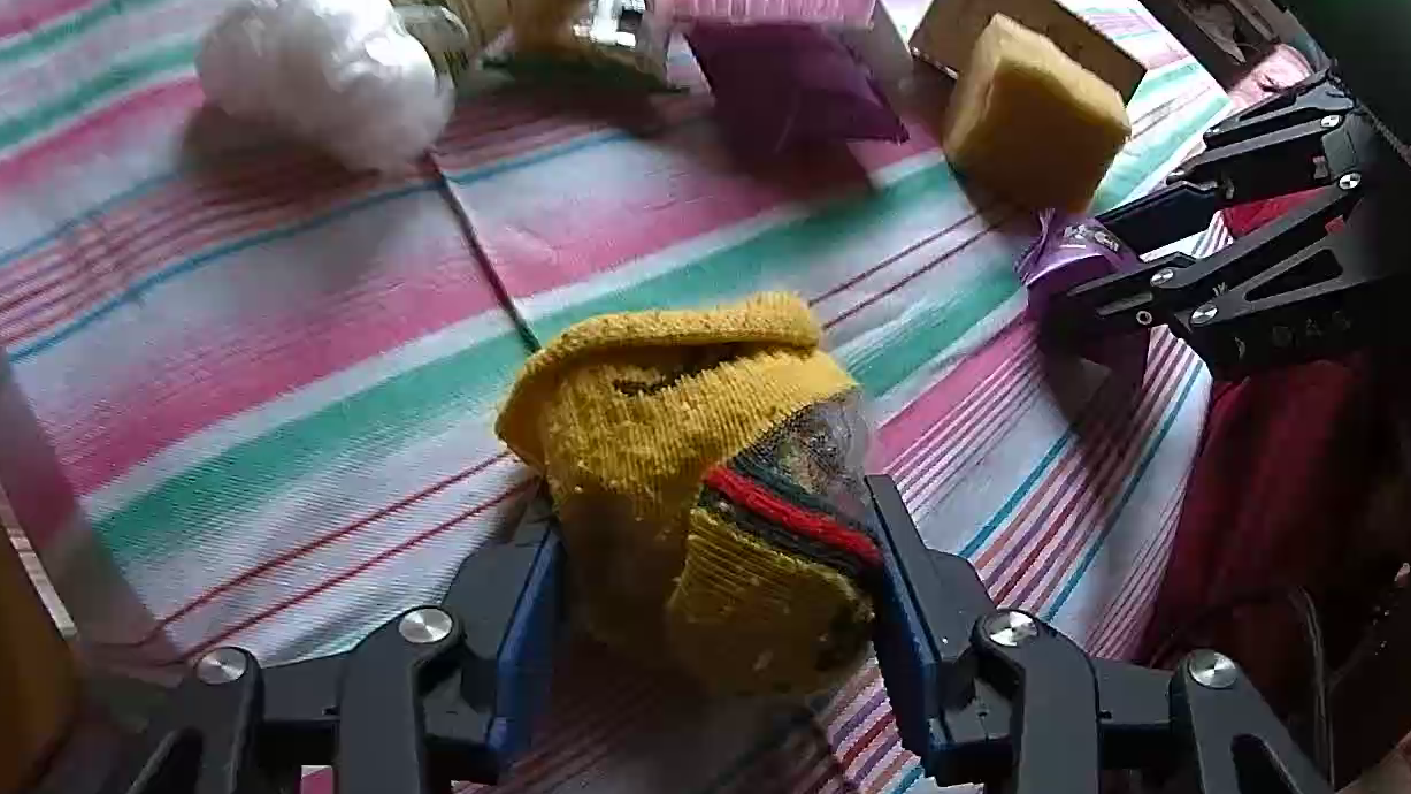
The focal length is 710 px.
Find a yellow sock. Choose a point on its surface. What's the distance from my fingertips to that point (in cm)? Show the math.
Where the fingertips would meet: at (711, 490), depth: about 13.1 cm
Yellow sock: at (673, 421), depth: about 10.1 cm
Forward = object depth - fingertip depth = 10.1 - 13.1 = -3.0 cm
Right of the fingertips: about -0.5 cm
Down from the fingertips: about -1.8 cm
Distance = sqrt(forward^2 + right^2 + down^2) = sqrt((-3.0)^2 + (-0.5)^2 + (-1.8)^2) = 3.5 cm
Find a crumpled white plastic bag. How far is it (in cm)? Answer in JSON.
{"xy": [322, 65], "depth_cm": 14.1}
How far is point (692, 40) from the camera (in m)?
0.224
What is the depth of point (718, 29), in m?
0.220
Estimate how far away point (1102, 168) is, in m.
0.245
